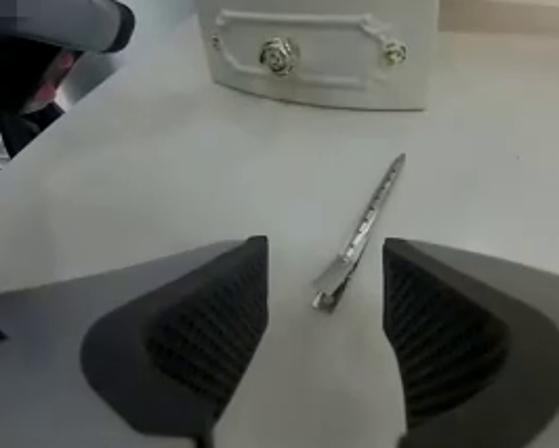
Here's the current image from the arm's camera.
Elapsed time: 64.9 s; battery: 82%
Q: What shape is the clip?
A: It is long and narrow, tapering to a point at one end.
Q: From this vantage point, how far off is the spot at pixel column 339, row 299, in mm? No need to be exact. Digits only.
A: 135
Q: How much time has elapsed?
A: The elapsed time is 64.9 s.
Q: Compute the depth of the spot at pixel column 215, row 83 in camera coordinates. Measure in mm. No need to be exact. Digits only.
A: 243
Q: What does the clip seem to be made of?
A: It seems to be made of shiny metal.
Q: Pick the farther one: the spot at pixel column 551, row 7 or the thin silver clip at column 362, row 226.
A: spot at pixel column 551, row 7
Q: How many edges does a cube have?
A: Twelve edges
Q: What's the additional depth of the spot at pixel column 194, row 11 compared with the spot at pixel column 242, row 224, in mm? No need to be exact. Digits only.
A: 293
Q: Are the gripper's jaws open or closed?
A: Open
